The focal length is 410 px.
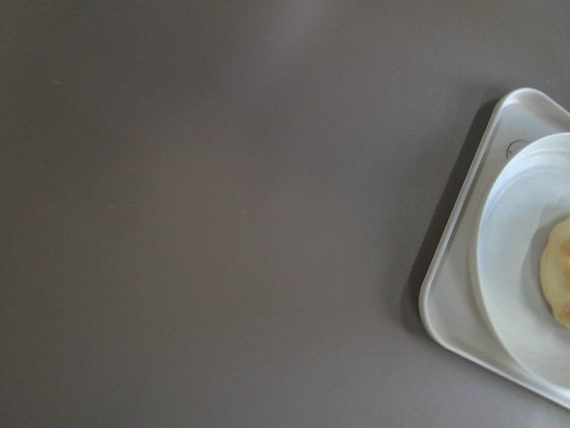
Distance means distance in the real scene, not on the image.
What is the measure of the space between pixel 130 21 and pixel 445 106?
0.221 m

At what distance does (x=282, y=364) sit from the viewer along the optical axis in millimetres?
259

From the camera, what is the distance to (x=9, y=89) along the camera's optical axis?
0.220m

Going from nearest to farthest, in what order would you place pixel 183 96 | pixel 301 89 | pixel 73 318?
pixel 73 318
pixel 183 96
pixel 301 89

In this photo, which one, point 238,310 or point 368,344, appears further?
point 368,344

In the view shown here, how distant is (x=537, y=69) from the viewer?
33.6 cm

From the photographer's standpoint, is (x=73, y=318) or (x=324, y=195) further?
(x=324, y=195)

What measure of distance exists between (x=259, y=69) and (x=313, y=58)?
39mm

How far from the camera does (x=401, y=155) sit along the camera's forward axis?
0.293m

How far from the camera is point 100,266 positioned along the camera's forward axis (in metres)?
0.230

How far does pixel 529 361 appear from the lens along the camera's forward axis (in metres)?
0.307

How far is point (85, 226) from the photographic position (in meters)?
0.229

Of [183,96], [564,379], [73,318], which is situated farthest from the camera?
[564,379]

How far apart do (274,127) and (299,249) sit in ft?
0.260

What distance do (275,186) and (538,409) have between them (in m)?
0.268

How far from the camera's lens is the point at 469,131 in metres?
0.312

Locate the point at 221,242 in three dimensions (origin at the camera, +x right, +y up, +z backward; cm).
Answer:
(-3.9, -1.6, -25.1)

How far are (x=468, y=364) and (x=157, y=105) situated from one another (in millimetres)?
276

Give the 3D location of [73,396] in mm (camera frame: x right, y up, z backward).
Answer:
(-115, -97, -223)

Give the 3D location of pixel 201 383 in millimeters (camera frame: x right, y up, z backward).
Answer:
(-49, -98, -244)

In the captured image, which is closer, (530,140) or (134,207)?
(134,207)

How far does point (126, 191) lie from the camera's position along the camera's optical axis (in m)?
0.237

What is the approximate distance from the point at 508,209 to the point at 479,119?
71mm
